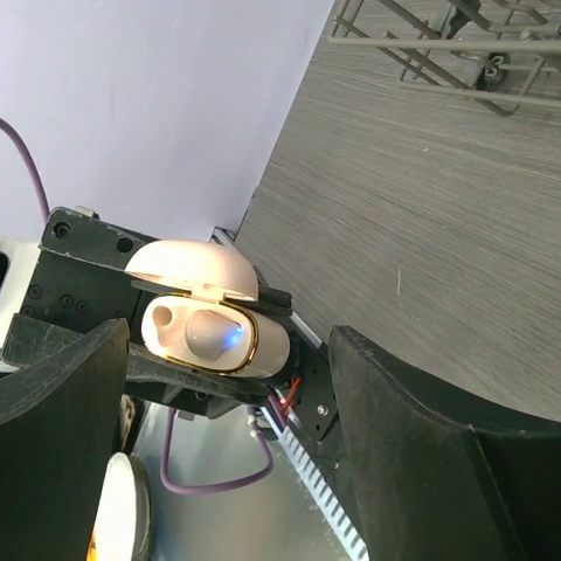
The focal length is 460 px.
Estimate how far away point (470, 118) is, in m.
0.382
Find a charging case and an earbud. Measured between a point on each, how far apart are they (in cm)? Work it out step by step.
Charging case: pixel (214, 275), depth ≈ 13.3 cm
Earbud: pixel (212, 333), depth ≈ 14.0 cm
Offset across the image ≈ 1.8 cm
Depth offset = 14.0 − 13.3 = 0.7 cm
Distance = √(offset across the image² + depth offset²) = √(1.8² + 0.7²) = 1.9 cm
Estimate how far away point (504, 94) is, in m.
0.345
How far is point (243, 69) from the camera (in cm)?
65.2
